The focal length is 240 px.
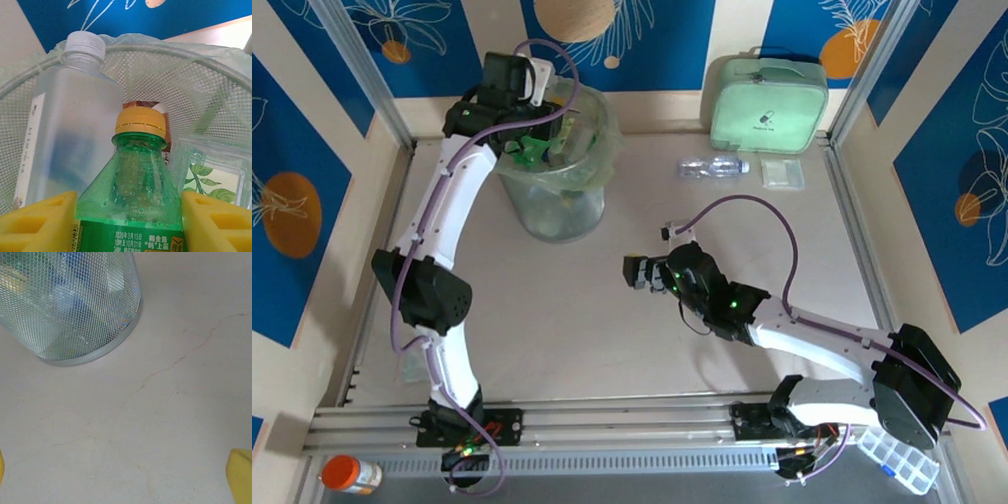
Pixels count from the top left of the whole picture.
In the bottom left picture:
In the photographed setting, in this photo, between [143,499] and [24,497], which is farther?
[24,497]

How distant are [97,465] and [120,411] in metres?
0.068

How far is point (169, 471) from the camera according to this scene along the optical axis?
0.784ft

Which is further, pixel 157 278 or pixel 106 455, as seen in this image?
pixel 157 278

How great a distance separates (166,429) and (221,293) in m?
0.217

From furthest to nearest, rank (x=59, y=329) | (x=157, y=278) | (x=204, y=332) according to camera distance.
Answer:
(x=157, y=278) → (x=204, y=332) → (x=59, y=329)

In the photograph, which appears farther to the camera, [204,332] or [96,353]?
[96,353]

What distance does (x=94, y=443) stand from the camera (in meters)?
0.278

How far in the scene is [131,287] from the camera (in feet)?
1.048

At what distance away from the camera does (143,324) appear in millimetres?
357

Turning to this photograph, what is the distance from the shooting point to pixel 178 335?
12.84 inches

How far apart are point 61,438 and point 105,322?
0.523 ft

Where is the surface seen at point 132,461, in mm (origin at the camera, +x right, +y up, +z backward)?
(7, -89, -255)

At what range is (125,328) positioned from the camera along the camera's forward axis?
340 mm

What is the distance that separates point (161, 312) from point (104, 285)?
0.117 m

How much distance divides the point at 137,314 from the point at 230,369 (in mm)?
153

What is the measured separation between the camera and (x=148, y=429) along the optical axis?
0.881 feet

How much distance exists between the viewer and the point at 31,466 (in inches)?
11.19

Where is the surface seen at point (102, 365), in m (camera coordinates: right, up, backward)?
(-0.034, 0.019, -0.338)

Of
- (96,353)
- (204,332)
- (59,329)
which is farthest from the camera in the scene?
(96,353)

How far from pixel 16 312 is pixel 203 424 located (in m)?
0.243

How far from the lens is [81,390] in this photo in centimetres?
32.5

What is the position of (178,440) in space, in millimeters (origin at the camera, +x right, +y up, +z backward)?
(55, -66, -253)
